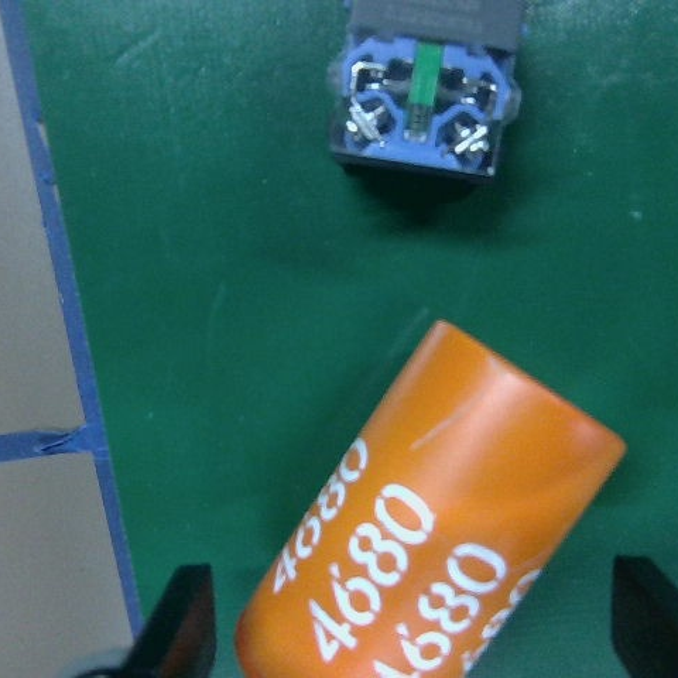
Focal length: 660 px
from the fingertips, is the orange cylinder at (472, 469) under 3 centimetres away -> no
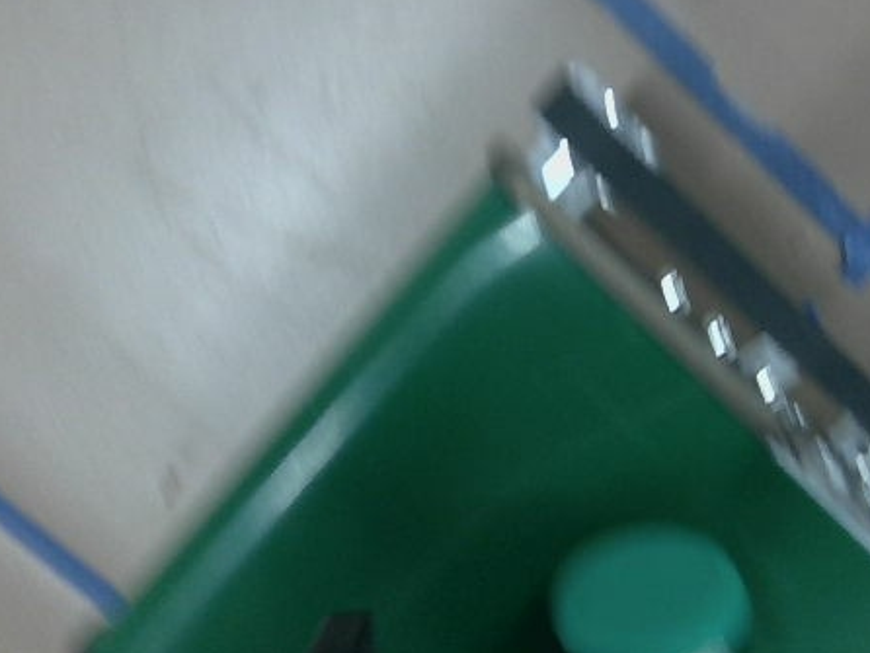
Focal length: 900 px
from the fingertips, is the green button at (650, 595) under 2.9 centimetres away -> no
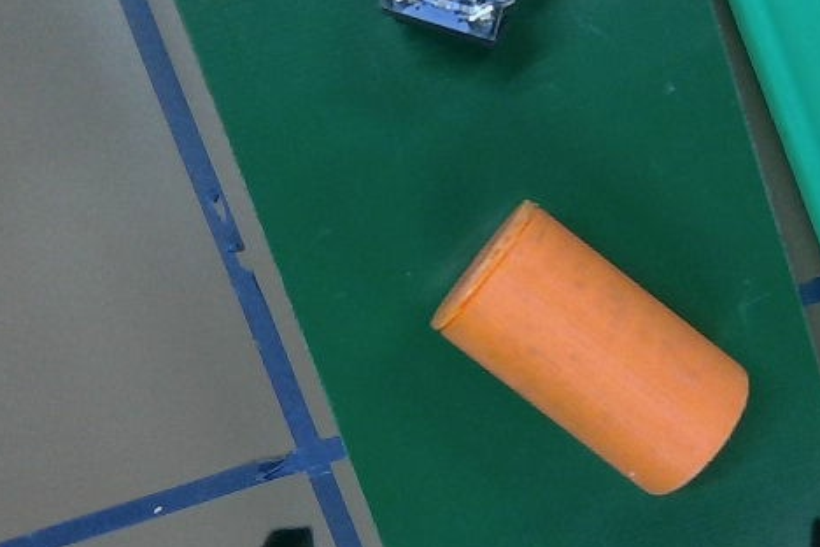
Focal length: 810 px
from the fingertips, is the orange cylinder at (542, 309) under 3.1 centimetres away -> no
